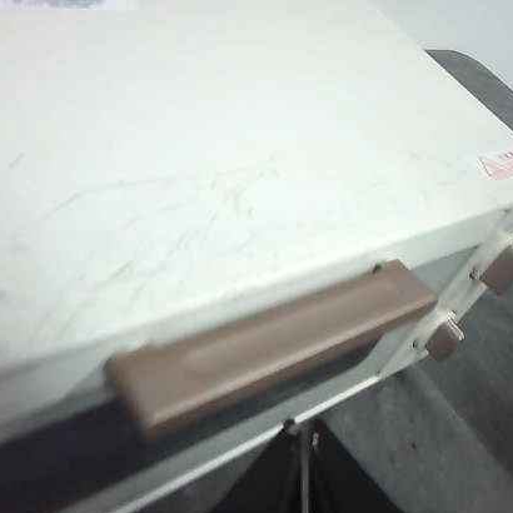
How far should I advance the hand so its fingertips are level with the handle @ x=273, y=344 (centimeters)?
The handle @ x=273, y=344 is 6.3 cm ahead.
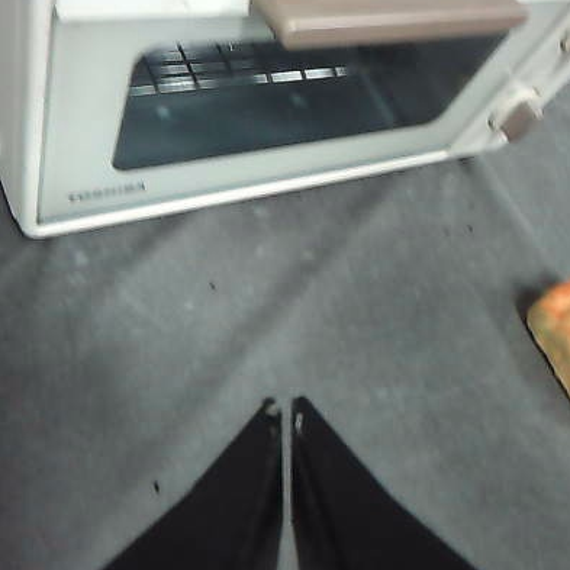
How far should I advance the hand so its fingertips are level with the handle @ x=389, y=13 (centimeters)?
The handle @ x=389, y=13 is 17.0 cm ahead.
